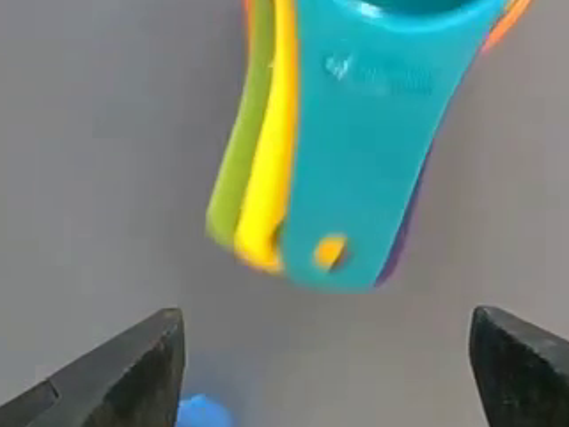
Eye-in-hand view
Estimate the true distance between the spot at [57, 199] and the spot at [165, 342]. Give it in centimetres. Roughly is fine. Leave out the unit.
15
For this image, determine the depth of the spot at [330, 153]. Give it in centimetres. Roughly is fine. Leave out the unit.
16
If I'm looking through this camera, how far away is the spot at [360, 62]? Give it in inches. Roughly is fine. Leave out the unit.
6
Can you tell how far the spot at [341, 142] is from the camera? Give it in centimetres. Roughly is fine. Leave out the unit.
16
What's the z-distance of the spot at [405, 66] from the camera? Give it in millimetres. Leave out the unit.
150
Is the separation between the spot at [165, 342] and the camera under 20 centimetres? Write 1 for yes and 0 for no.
1
